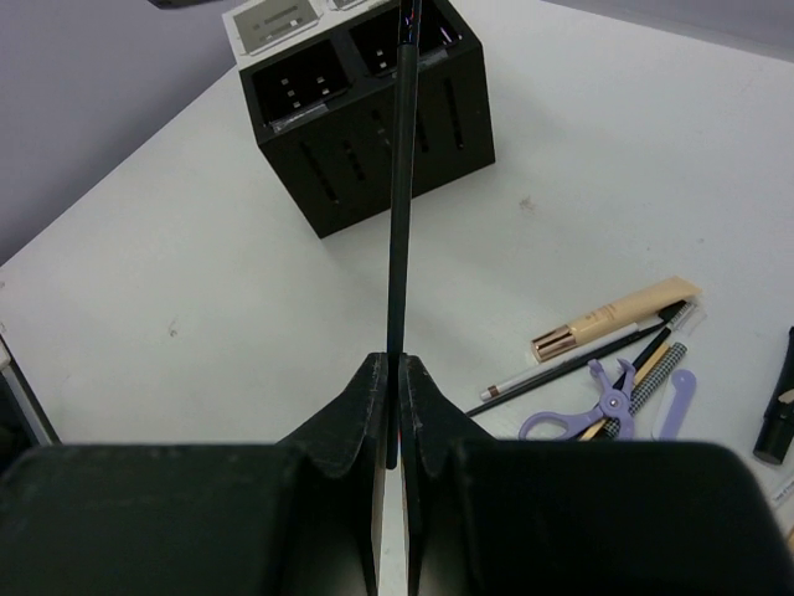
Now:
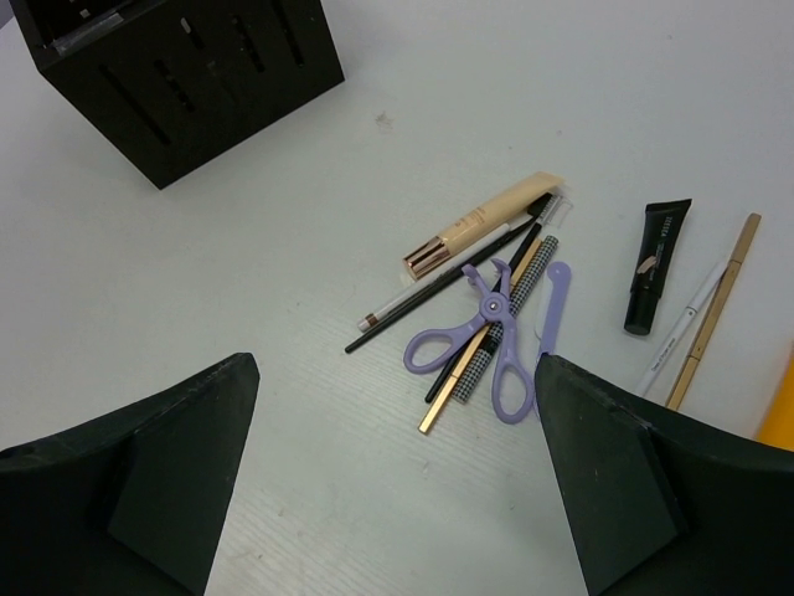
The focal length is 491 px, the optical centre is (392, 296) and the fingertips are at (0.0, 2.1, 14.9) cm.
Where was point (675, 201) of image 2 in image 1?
out of view
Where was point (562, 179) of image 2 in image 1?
[699, 289]
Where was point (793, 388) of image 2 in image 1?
out of view
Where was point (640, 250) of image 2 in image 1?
[781, 374]
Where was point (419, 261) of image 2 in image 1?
[546, 345]
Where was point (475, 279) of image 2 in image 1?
[598, 373]
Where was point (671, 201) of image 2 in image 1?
out of view
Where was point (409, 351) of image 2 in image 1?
[525, 429]
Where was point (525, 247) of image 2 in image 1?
[651, 350]
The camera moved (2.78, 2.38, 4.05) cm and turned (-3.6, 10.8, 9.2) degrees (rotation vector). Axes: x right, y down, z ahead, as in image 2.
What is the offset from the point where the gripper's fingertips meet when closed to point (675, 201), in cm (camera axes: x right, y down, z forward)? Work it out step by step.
Match in image 1: out of view, so can't triangulate
Estimated depth ≈ 32.0 cm
Right of the camera ≈ 18.7 cm
Down from the camera ≈ -6.2 cm
From the fingertips = (right, down, depth) − fingertips = (18.7, -6.2, 32.0) − (0.0, 2.1, 14.9) = (18.7, -8.3, 17.1) cm
Between the fingers? no
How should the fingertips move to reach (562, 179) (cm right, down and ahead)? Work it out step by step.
Match in image 1: (699, 289)
Lens distortion: small
Without the rotation = (699, 289) rotated by (3.6, -10.8, -9.2) degrees = (577, 222)
Shift in y = 222 − 179 = 43 px
Pixels from centre = 222 − 296 = -74 px
Depth = (focal length × move down − pixels from centre × move ahead) / shift = (491 × 2.38 − (-74) × 4.05) / 43 = (1168.58 − (-299.7)) / 43 = 1468.28 / 43 = 34.1 cm
Right of the camera = (x − centre x) × depth / focal length = (562 − 392) × 34.1 / 491 = 11.8 cm
Down from the camera = (y − centre y) × depth / focal length = (179 − 296) × 34.1 / 491 = -8.1 cm
From the fingertips = (right, down, depth) − fingertips = (11.8, -8.1, 34.1) − (0.0, 2.1, 14.9) = (11.8, -10.2, 19.2) cm
Between the fingers? no
